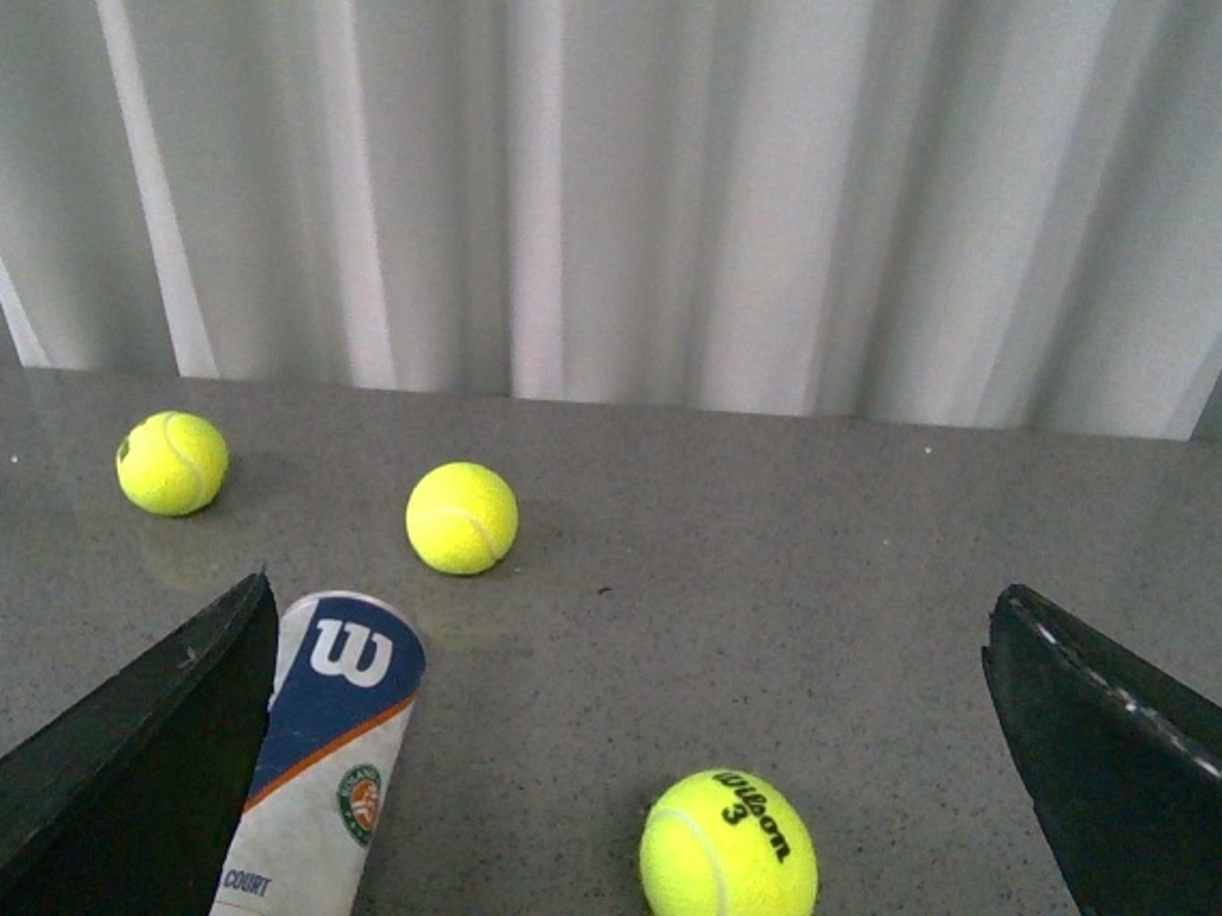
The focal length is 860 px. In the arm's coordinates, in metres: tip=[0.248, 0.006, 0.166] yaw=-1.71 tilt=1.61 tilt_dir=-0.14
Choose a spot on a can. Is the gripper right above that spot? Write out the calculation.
Can: pixel (324, 762)
Where the gripper would land: below the image
Gap right in the image ≈ -0.101 m
Gap up in the image ≈ 0.157 m
Image right, in the arm's axes = (cos(yaw), sin(yaw)) = (cos(-1.71), sin(-1.71)) = (-0.139, -0.990)
Image up, in the arm's axes = (-sin(yaw), cos(yaw)) = (0.990, -0.139)
Move = gap right × image right + gap up × image up = -0.101 × (-0.139, -0.990) + 0.157 × (0.990, -0.139) = (0.169, 0.078) m
Target = tip + move = (0.248, 0.006) + (0.169, 0.078) = (0.417, 0.084) m
Length of the move = √(0.169² + 0.078²) = 0.186 m
Lined up (within 0.02 m)? 0.186 ≥ 0.02, so no
